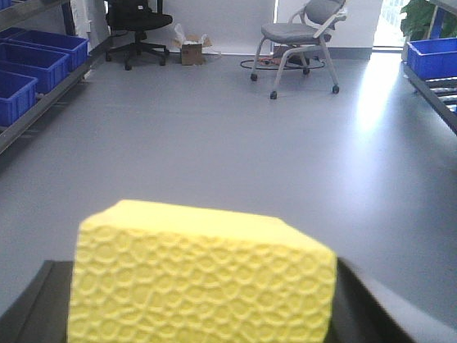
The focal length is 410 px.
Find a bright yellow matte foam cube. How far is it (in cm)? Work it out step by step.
Location: (190, 296)
Edges: (71, 293), (332, 293)
Apparent size = 332 - 71 = 261 px
Physical size: about 5.2 cm
Distance = focal length * physical size / apparent size = 410 * 5.2 / 261 = 8.2 cm
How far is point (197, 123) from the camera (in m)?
2.69
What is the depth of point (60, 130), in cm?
259.7
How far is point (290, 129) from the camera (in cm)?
260.9
